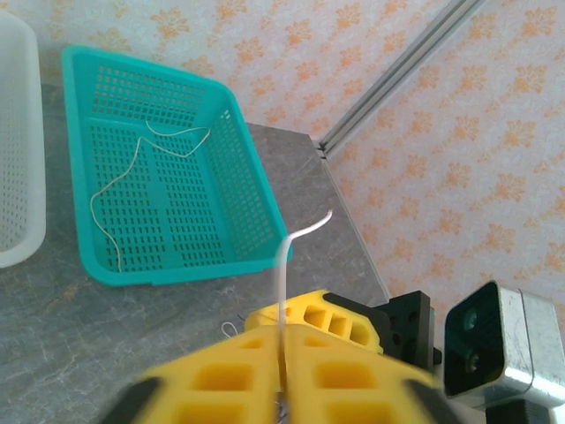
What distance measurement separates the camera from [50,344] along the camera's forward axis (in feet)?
1.189

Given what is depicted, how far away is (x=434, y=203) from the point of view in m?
0.724

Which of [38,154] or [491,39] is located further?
[491,39]

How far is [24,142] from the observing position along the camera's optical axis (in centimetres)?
36.9

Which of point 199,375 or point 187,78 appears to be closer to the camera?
point 199,375

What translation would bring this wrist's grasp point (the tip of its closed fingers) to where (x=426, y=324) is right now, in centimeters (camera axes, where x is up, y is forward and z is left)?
(-2.6, 9.3, -7.9)

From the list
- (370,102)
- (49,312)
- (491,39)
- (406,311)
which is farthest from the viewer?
(370,102)

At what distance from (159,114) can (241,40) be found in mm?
189

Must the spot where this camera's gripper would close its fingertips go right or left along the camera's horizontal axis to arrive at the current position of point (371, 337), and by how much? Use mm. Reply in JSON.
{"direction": "right", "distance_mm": 44}

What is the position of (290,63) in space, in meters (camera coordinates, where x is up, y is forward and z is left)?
(0.289, 0.669, -0.025)

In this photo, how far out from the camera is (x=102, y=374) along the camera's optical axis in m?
0.373

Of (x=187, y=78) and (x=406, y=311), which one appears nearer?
(x=406, y=311)

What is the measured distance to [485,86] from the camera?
2.125 feet

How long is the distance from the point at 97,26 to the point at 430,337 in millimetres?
563

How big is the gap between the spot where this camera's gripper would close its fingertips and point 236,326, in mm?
422

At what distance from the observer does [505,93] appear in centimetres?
62.2

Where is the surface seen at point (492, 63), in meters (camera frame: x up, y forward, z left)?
(0.278, 0.638, -0.397)

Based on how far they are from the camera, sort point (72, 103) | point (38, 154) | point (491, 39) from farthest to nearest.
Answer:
point (491, 39) → point (72, 103) → point (38, 154)

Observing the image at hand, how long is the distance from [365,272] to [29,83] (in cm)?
62.7

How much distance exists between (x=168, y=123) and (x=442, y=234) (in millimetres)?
579

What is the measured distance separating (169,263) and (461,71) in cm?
65.3

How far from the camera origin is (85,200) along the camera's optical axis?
0.355 metres

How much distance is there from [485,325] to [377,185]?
2.363ft

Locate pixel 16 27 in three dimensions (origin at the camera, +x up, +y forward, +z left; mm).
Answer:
(229, 428, 325)

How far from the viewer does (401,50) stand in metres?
0.740

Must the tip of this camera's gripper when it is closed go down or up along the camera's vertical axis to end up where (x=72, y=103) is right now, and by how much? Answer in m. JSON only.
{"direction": "up", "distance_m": 0.165}

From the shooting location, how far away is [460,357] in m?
0.148
